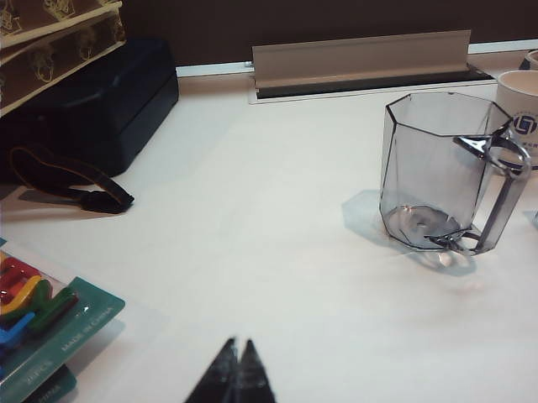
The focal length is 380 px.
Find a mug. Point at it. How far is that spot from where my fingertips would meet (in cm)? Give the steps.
Where the fingertips would meet: at (238, 355), depth ≈ 9.5 cm
Mug: at (443, 138), depth ≈ 23.5 cm
Ahead = object depth - fingertip depth = 23.5 - 9.5 = 14.0 cm
Right of the fingertips ≈ 11.2 cm
Down from the fingertips ≈ -7.7 cm
Straight-line distance = √(ahead² + right² + down²) = √(14.0² + 11.2² + (-7.7)²) = 19.5 cm
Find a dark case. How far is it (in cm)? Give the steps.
Pixel: (96, 119)
Opposite edges: (64, 80), (120, 172)
Apparent span = √((120 - 64)² + (172 - 80)²) = 108 px
Physical span ≈ 11.0 cm
Distance from the camera = focal length · physical span / apparent span = 380 · 11.0 / 108 = 38.7 cm
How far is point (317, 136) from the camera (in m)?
0.472
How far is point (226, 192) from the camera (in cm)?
38.2
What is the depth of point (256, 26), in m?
0.641
